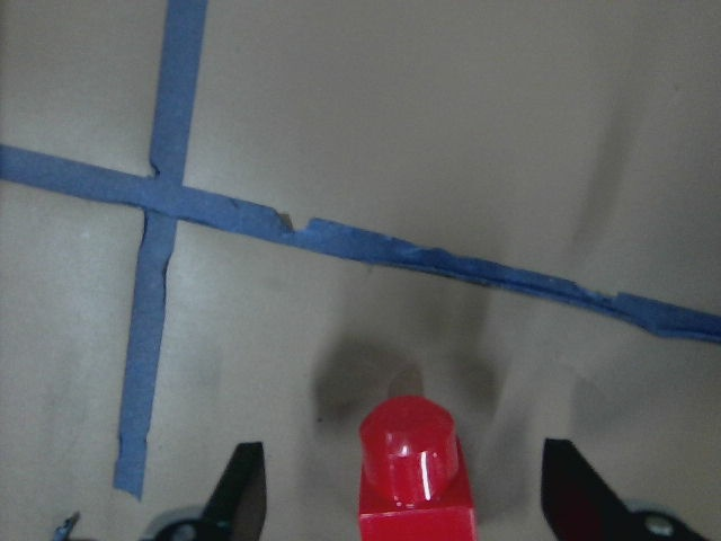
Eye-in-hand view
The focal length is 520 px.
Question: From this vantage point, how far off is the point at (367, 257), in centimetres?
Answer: Somewhere near 15.0 cm.

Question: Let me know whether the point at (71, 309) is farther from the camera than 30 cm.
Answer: no

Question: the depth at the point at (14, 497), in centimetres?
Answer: Looks like 18.3 cm.

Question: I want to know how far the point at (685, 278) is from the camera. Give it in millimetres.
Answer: Maybe 147 mm.

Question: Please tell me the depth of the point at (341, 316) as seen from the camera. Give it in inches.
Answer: About 6.1 in.

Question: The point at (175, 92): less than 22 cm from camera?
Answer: yes

